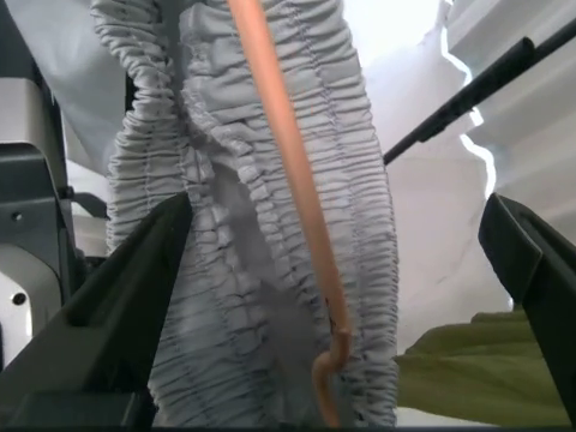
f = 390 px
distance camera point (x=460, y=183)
It's 140.0 centimeters away.

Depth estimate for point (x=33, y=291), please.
The depth is 25.9 centimeters.

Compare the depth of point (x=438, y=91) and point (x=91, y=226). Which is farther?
Probably point (x=438, y=91).

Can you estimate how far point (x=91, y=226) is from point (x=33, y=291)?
The distance is about 56.5 centimeters.

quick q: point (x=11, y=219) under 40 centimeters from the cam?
Yes

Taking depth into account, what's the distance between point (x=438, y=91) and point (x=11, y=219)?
Looks like 152.7 centimeters.

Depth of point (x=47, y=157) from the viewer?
About 27.8 centimeters.

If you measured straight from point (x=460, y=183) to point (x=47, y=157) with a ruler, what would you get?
Approximately 138.6 centimeters.

